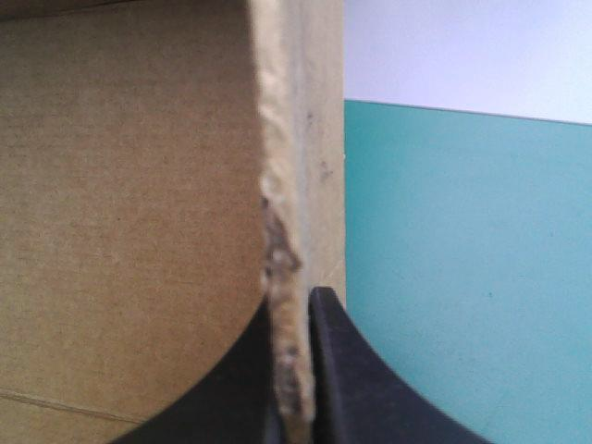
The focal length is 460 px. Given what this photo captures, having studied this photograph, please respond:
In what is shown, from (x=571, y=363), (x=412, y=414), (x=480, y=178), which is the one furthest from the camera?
(x=480, y=178)

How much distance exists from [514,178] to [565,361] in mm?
193

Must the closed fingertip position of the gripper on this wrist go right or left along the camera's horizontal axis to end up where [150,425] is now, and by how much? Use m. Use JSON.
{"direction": "left", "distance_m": 0.021}

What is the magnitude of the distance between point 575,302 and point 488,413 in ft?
0.436

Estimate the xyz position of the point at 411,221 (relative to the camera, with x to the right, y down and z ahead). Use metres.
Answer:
(0.130, 0.023, 0.510)

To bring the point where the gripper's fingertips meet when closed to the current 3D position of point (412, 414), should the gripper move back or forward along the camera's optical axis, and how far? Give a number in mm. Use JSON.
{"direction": "back", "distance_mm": 56}

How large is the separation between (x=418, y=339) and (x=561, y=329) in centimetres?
12.7

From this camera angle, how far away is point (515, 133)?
20.97 inches

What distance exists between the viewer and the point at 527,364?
0.417 metres

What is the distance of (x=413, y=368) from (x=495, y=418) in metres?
0.078

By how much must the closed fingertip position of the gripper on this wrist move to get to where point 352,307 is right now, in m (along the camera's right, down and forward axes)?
(0.059, 0.080, 0.357)

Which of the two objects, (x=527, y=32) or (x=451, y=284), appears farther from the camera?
(x=527, y=32)

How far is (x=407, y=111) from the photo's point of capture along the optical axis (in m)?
0.586

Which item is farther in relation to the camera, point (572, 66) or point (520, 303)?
point (572, 66)

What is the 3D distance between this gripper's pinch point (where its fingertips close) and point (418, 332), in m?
0.364

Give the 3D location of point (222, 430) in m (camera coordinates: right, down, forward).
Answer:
(-0.010, 0.030, 0.061)

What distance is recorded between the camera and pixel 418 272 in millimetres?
480

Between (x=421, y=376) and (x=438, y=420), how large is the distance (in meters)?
0.403

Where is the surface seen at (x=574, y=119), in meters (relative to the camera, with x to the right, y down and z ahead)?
(0.318, -0.092, 0.524)

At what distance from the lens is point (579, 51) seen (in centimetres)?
56.1

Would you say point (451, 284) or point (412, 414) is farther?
point (451, 284)

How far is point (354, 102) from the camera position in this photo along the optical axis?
2.017 ft

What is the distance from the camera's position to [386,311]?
0.468 m

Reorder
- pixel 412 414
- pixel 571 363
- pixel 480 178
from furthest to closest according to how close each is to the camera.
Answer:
pixel 480 178, pixel 571 363, pixel 412 414

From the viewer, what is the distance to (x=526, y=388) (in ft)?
1.339

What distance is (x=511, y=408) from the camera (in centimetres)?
40.4

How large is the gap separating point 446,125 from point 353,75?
152 mm
